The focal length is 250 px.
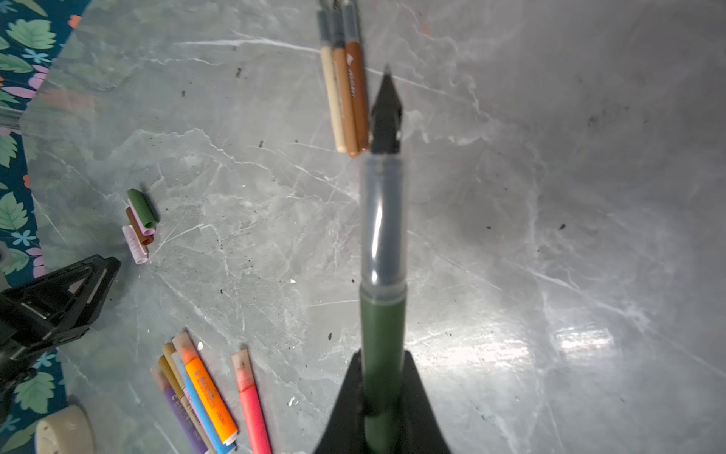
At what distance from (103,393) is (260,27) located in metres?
0.601

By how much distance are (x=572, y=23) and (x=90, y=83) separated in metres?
0.639

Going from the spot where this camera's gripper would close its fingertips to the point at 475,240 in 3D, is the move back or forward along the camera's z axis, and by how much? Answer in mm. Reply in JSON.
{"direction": "forward", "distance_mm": 82}

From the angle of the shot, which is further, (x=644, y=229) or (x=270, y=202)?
(x=270, y=202)

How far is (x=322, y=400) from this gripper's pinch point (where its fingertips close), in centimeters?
18.7

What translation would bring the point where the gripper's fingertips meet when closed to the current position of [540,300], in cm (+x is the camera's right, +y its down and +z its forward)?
(10.3, -0.2, 6.7)

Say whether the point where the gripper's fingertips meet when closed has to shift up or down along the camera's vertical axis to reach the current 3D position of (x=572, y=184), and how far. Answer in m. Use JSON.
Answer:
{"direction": "up", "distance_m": 0.069}

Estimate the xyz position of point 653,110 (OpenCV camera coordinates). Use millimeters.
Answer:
(147, -55, 137)

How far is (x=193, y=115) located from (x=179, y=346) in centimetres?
26.2

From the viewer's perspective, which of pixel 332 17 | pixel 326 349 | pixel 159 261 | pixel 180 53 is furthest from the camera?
pixel 159 261

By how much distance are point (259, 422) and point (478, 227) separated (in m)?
0.285

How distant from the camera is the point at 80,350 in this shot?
1.522ft

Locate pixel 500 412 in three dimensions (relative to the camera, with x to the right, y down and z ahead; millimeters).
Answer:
(82, 124, 174)

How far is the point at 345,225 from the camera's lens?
0.719 ft

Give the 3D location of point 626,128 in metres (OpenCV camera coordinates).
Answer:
(0.137, -0.047, 0.141)

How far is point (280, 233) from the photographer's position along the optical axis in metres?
0.250

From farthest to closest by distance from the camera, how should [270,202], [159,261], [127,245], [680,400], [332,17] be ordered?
[127,245], [159,261], [270,202], [332,17], [680,400]

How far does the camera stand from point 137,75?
34.9 cm

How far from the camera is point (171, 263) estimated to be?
33.2cm

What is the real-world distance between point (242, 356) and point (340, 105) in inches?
10.20

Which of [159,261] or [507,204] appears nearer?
[507,204]

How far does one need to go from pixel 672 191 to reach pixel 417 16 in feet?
0.611

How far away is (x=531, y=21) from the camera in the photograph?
0.519 feet

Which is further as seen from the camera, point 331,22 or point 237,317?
point 237,317

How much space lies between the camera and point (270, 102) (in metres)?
0.250

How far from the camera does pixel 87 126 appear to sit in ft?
1.367

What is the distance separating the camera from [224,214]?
0.284 m
